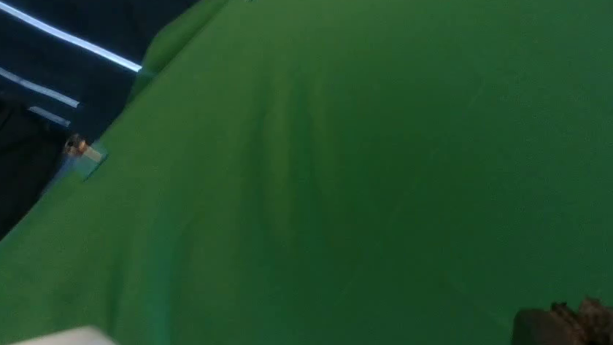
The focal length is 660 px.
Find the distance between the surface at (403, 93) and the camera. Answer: 562 millimeters.
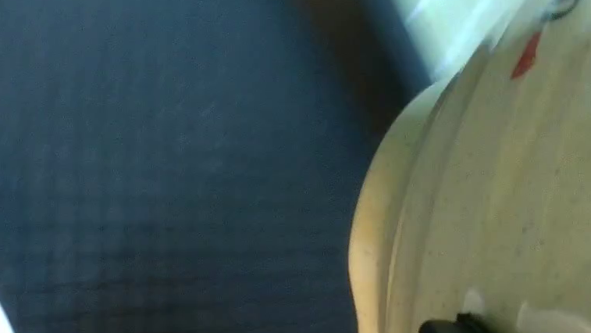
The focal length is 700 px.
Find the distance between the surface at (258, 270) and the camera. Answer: 330 millimeters.
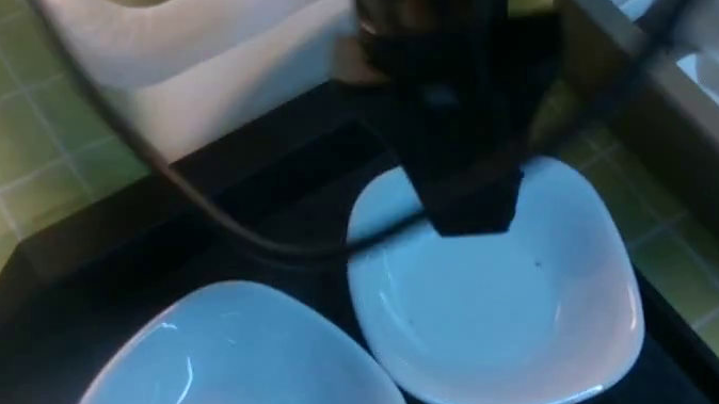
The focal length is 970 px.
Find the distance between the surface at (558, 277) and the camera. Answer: 461 millimeters.
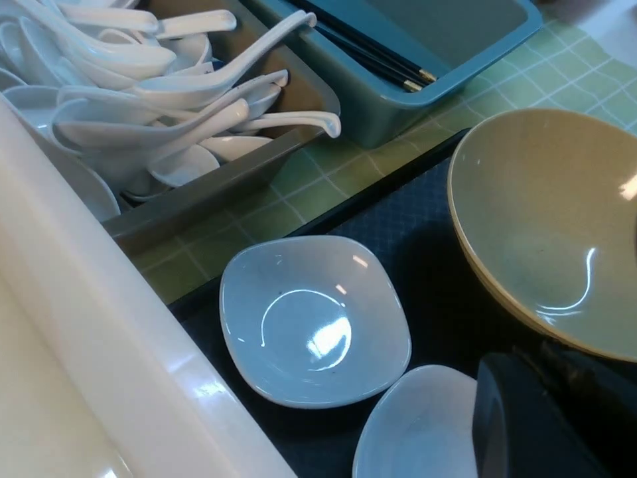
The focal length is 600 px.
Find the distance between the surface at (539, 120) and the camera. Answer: 508 millimeters.
